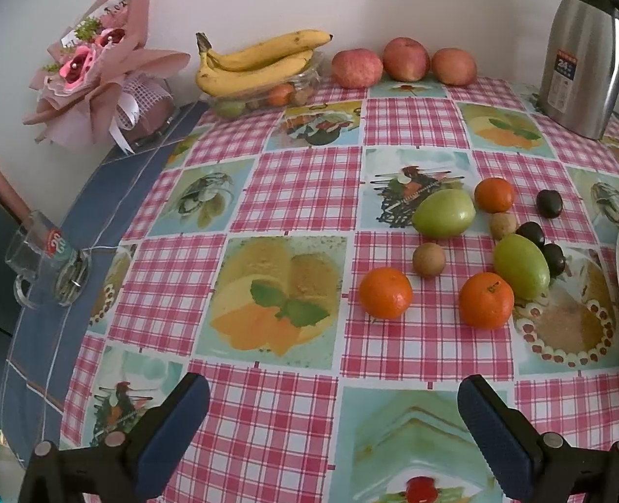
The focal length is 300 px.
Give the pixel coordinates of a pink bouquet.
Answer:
[96, 75]

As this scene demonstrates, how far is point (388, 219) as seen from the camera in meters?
0.26

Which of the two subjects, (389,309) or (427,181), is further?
(427,181)

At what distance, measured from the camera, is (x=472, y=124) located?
313 mm

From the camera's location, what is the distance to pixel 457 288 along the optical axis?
0.20 metres

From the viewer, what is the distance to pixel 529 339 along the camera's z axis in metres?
0.17

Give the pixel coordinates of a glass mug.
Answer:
(40, 261)

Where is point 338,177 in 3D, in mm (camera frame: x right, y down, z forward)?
(29, -76, 302)

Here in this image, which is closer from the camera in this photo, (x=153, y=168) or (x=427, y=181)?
(x=427, y=181)

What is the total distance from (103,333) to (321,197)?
0.27 metres

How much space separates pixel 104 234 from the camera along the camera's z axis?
14.08 inches

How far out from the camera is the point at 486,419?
71 millimetres

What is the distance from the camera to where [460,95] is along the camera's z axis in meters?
0.36

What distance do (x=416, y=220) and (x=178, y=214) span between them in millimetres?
261

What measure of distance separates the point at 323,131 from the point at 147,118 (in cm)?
35.5

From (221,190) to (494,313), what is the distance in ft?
0.98

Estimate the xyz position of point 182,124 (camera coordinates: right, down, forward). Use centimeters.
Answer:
(-24.0, -24.5, 49.7)

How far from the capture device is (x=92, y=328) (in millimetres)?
266

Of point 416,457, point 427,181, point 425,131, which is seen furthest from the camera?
point 425,131
